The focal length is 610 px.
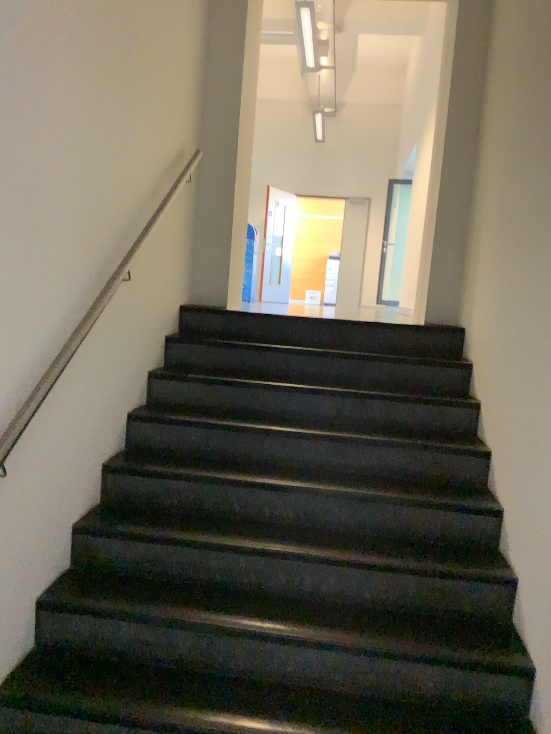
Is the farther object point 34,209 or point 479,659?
point 479,659

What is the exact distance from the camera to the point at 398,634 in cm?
207

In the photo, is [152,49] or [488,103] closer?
[152,49]

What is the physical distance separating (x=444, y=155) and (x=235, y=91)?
134cm

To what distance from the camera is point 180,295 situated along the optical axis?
3.63 meters

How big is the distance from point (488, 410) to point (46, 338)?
6.16ft

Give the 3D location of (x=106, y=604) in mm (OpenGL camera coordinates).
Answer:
(-585, -856, -2119)

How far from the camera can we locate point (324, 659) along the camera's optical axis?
200 cm

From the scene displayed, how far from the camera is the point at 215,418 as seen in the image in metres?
2.96

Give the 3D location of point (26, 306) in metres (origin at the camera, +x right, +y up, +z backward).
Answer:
(-0.74, 0.16, -1.82)

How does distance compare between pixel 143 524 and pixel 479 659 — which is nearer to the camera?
pixel 479 659

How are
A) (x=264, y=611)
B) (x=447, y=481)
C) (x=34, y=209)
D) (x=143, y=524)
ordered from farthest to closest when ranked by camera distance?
1. (x=447, y=481)
2. (x=143, y=524)
3. (x=264, y=611)
4. (x=34, y=209)

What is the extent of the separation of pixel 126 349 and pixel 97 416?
392mm

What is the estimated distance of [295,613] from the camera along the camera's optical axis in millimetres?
2170

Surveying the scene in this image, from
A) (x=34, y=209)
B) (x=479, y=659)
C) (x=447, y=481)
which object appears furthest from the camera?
(x=447, y=481)

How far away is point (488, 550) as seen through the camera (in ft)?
7.68

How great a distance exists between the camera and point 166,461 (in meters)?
2.73

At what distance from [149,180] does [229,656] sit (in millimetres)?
2067

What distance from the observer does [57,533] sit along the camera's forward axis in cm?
219

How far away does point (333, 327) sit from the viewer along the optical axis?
11.5ft

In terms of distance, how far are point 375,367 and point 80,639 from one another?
193cm

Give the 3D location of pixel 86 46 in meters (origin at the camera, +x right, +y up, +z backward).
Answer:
(-0.63, 1.05, -2.05)

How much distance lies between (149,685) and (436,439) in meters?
1.62
